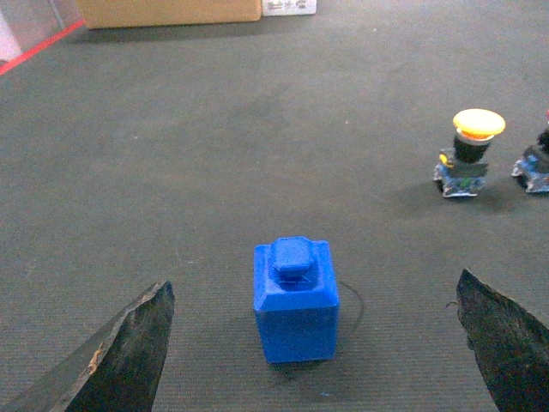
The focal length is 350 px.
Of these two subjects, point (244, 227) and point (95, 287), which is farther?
point (244, 227)

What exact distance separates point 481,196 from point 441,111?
18.9cm

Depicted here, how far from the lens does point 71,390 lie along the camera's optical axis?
0.06 metres

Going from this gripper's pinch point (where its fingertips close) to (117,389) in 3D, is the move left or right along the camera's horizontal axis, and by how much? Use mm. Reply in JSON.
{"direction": "left", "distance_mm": 43}

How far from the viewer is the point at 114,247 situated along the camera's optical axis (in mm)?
315

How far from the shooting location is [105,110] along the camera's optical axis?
53.7 centimetres

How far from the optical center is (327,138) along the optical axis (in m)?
0.44

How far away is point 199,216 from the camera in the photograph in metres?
0.34

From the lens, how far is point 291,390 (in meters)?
0.22

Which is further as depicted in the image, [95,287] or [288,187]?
[288,187]

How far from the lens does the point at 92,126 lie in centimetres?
49.9

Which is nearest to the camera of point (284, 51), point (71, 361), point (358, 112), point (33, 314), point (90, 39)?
point (71, 361)

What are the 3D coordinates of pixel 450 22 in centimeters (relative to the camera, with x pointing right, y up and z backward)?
(38.8, 44.4, -79.2)

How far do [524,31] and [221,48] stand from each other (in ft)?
2.07

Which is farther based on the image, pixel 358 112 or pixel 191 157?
pixel 358 112

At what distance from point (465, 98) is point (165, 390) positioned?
1.722ft

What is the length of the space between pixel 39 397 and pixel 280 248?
13.0 cm

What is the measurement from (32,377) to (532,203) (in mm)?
431

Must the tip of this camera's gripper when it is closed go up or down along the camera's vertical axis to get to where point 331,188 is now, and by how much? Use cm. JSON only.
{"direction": "up", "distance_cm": 5.1}

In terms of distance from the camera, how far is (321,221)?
0.33 metres

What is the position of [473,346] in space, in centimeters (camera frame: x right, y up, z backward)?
(5.2, -3.6, -9.4)

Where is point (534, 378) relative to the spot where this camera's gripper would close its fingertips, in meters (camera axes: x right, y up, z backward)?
(0.046, -0.013, 0.026)

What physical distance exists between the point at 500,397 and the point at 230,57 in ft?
2.36

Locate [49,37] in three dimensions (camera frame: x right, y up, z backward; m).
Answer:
(-0.585, 0.449, -0.869)

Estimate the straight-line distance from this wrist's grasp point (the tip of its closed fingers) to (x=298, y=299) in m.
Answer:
0.08

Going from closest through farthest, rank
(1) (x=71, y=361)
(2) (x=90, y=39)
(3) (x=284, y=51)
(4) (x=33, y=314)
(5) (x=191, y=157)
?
(1) (x=71, y=361), (4) (x=33, y=314), (5) (x=191, y=157), (3) (x=284, y=51), (2) (x=90, y=39)

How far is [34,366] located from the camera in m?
0.24
